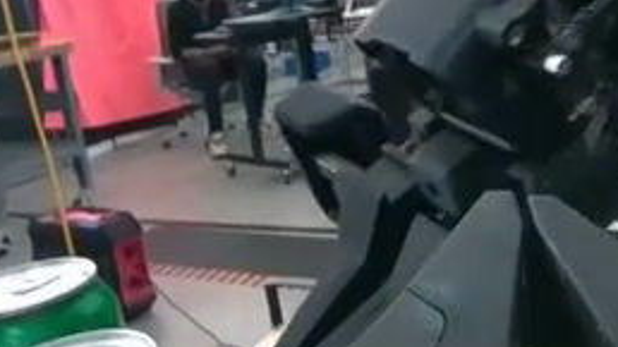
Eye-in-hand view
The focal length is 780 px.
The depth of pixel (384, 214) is 9.3 inches.
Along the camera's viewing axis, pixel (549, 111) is 8.1 inches out.
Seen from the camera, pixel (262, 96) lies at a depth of 185.1 inches.
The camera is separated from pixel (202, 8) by 187.4 inches.
